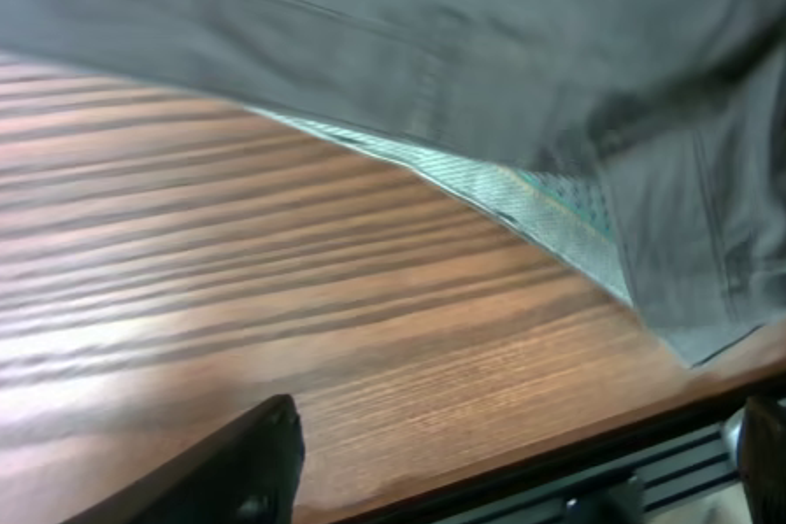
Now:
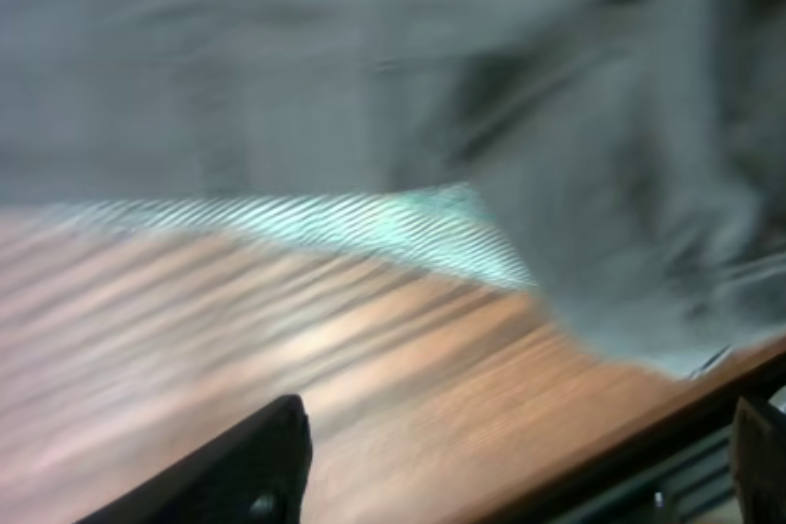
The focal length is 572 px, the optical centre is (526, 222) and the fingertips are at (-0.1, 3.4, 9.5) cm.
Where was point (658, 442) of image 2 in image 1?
[639, 436]
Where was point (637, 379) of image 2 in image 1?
[636, 376]
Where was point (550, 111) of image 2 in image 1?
[660, 140]
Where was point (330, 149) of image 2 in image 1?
[504, 130]
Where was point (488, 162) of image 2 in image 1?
[614, 163]
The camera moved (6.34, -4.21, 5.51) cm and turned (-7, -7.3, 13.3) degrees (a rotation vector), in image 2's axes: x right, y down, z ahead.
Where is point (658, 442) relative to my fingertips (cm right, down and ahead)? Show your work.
In image 1: (639, 436)
Lens distortion: small
With the camera's turn undone = (639, 436) rotated by (7, 7.3, -13.3) degrees = (750, 327)
Parallax in y = 327 - 442 = -115 px
Pixels from centre = 327 - 222 = 105 px
Depth = (focal length * move down - pixels from centre * move ahead) / parallax = (572 * (-4.21) - 105 * 5.51) / (-115) = (-2408.12 - 578.55) / (-115) = -2986.67 / (-115) = 26.0 cm
Right of the camera = (x - centre x) * depth / focal length = (658 - 526) * 26.0 / 572 = 6.0 cm
Down from the camera = (y - centre y) * depth / focal length = (442 - 222) * 26.0 / 572 = 10.0 cm
From the fingertips = (right, down, depth) - fingertips = (6.0, 10.0, 26.0) - (-0.1, 3.4, 9.5) = (6.1, 6.6, 16.5) cm
Between the fingers? no
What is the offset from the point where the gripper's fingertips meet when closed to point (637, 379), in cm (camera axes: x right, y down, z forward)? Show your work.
In image 1: (636, 376)
Lens distortion: small
With the camera's turn undone = (636, 376) rotated by (7, 7.3, -13.3) degrees = (735, 270)
Parallax in y = 270 - 379 = -109 px
Pixels from centre = 270 - 222 = 48 px
Depth = (focal length * move down - pixels from centre * move ahead) / parallax = (572 * (-4.21) - 48 * 5.51) / (-109) = (-2408.12 - 264.48) / (-109) = -2672.6 / (-109) = 24.5 cm
Right of the camera = (x - centre x) * depth / focal length = (637 - 526) * 24.5 / 572 = 4.8 cm
Down from the camera = (y - centre y) * depth / focal length = (379 - 222) * 24.5 / 572 = 6.7 cm
From the fingertips = (right, down, depth) - fingertips = (4.8, 6.7, 24.5) - (-0.1, 3.4, 9.5) = (4.9, 3.3, 15.0) cm
Between the fingers? no
